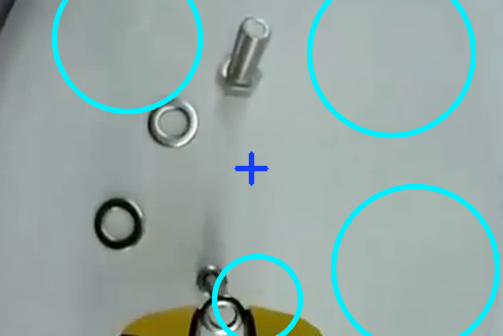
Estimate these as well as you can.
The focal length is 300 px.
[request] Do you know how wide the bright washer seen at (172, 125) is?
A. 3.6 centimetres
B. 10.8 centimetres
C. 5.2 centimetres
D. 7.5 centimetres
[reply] A. 3.6 centimetres
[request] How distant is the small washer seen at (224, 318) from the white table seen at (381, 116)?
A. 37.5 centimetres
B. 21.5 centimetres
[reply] B. 21.5 centimetres
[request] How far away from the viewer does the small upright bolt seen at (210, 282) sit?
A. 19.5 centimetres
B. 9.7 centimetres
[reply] A. 19.5 centimetres
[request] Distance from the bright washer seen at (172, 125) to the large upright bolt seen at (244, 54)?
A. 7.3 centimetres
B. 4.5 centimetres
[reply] A. 7.3 centimetres
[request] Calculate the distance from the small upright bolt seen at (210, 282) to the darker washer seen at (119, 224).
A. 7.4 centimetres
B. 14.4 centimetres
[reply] A. 7.4 centimetres
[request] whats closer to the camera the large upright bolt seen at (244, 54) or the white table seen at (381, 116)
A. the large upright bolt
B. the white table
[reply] A. the large upright bolt
